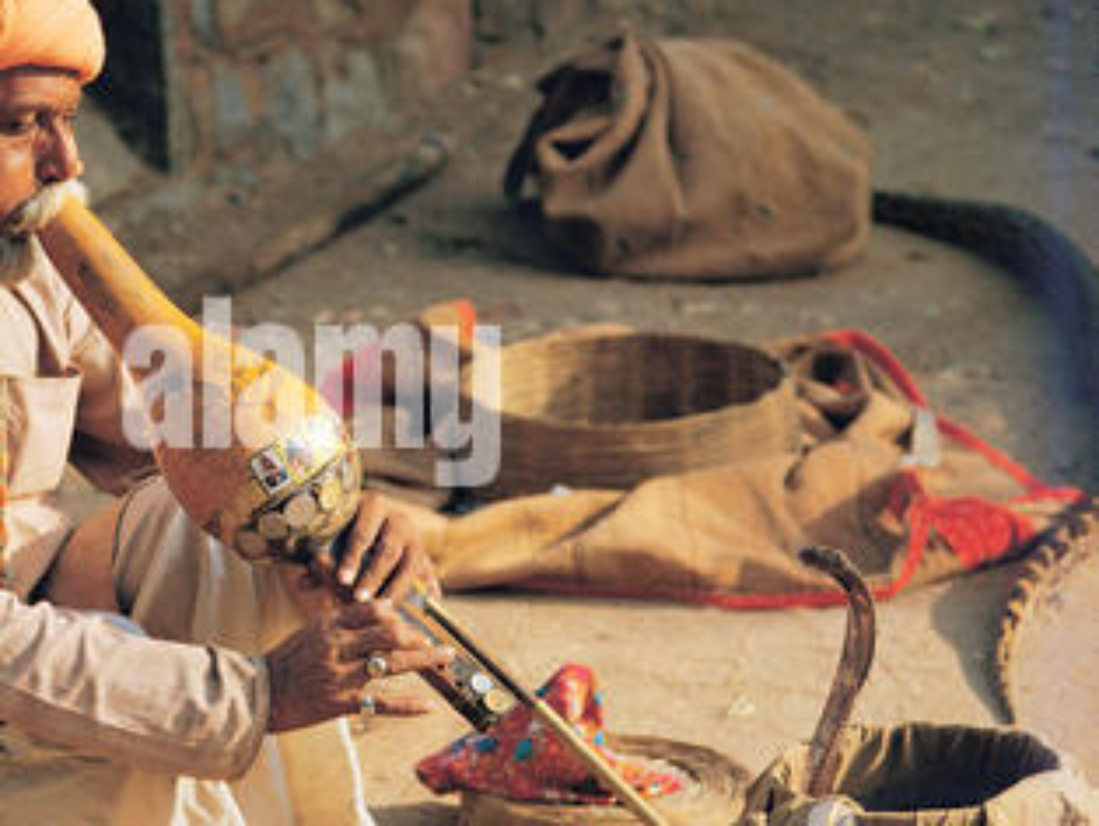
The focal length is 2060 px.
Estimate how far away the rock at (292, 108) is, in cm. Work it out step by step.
Edge pixels: (287, 50), (296, 154)
Real size: about 35.0 cm
Size in pixels = sqrt((296 - 287)^2 + (154 - 50)^2) = 104 px
Distance from the camera = focal length * real size / size in pixels = 2060 * 35.0 / 104 = 693.3 cm
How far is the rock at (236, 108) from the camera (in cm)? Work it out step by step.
Edge pixels: (222, 66), (230, 138)
Real size: about 23.3 cm
Size in pixels = sqrt((230 - 222)^2 + (138 - 66)^2) = 72 px
Distance from the camera = focal length * real size / size in pixels = 2060 * 23.3 / 72 = 666.6 cm
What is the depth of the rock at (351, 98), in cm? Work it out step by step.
Edge pixels: (354, 49), (353, 130)
Real size: about 28.2 cm
Size in pixels = sqrt((354 - 353)^2 + (130 - 49)^2) = 81 px
Distance from the camera = focal length * real size / size in pixels = 2060 * 28.2 / 81 = 717.2 cm
